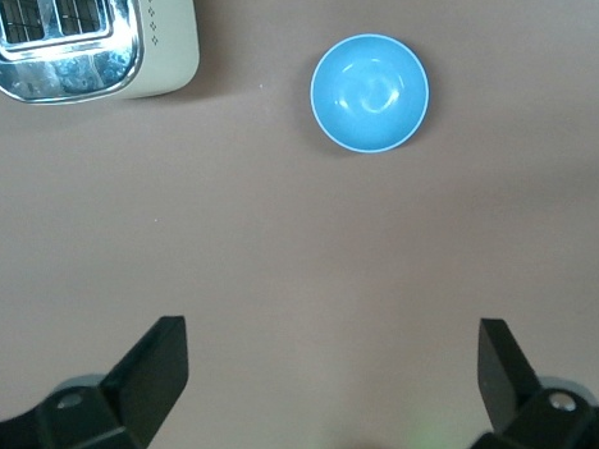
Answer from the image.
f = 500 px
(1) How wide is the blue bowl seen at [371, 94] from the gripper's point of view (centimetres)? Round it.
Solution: 14 cm
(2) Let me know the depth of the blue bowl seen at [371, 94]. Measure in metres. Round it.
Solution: 0.61 m
